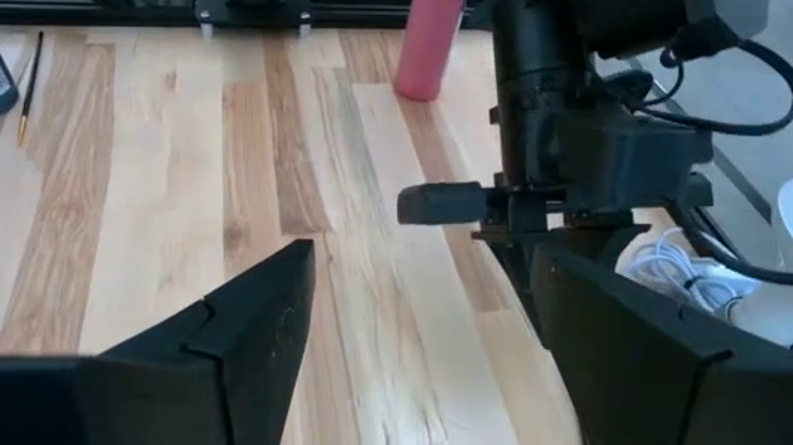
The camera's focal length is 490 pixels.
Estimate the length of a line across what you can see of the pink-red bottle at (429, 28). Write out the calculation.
Real size ≈ 4.6 cm
Endpoints: (407, 24), (454, 34)
Size in the image = √((454 - 407)² + (34 - 24)²) = 48 px
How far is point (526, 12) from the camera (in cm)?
27.0
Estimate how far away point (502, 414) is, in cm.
31.3
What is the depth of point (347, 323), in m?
0.339
